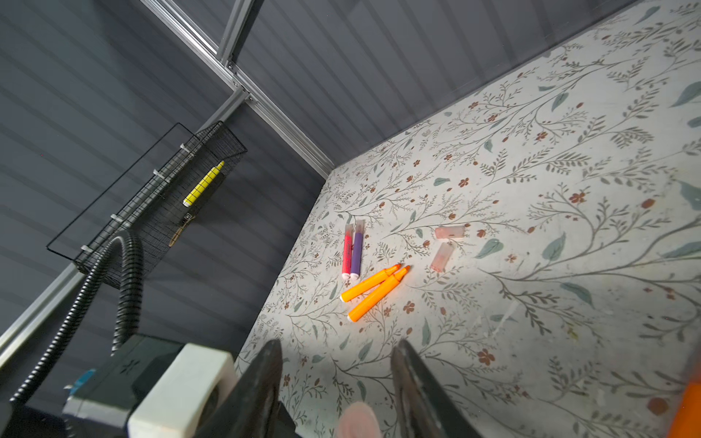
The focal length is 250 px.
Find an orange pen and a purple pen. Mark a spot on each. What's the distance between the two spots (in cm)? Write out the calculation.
Orange pen: at (390, 283), depth ≈ 36.1 cm
Purple pen: at (359, 222), depth ≈ 52.7 cm
Difference in the image plane ≈ 8.5 cm
Depth difference = 52.7 - 36.1 = 16.6 cm
Distance = sqrt(difference in the image plane^2 + depth difference^2) = sqrt(8.5^2 + 16.6^2) = 18.6 cm
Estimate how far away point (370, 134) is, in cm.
75.4
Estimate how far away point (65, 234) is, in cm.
49.3
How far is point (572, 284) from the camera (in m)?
0.219
